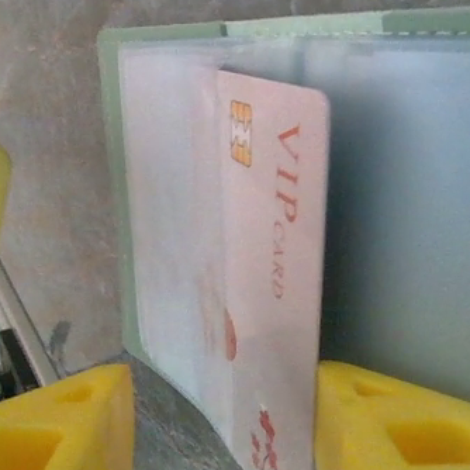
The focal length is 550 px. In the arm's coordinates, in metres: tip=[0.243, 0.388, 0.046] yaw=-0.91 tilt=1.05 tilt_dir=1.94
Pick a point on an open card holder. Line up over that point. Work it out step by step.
Open card holder: pixel (397, 24)
Going straight down, the gripper lands at: (277, 367)
Gap right in the picture ~ 0.011 m
Gap up in the picture ~ 0.060 m
Picture right, in the arm's axes = (cos(yaw), sin(yaw)) = (cos(-0.91), sin(-0.91)) = (0.614, -0.790)
Picture up, in the arm's axes = (-sin(yaw), cos(yaw)) = (0.790, 0.614)
Move = gap right * picture right + gap up * picture up = 0.011 * (0.614, -0.790) + 0.060 * (0.790, 0.614) = (0.054, 0.028) m
Target = tip + move = (0.243, 0.388) + (0.054, 0.028) = (0.297, 0.416) m
Distance to move = sqrt(0.054**2 + 0.028**2) = 0.061 m
Lined up before the move (within 0.02 m)? 0.061 >= 0.02, so no
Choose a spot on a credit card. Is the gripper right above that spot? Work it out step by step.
Credit card: pixel (272, 269)
Going straight down, the gripper lands at: (277, 367)
Gap right in the picture ~ -0.002 m
Gap up in the picture ~ 0.018 m
Picture right, in the arm's axes = (cos(yaw), sin(yaw)) = (cos(-0.91), sin(-0.91)) = (0.614, -0.790)
Picture up, in the arm's axes = (-sin(yaw), cos(yaw)) = (0.790, 0.614)
Move = gap right * picture right + gap up * picture up = -0.002 * (0.614, -0.790) + 0.018 * (0.790, 0.614) = (0.013, 0.013) m
Target = tip + move = (0.243, 0.388) + (0.013, 0.013) = (0.256, 0.401) m
Distance to move = sqrt(0.013**2 + 0.013**2) = 0.018 m
Lined up (within 0.02 m)? 0.018 < 0.02, so yes
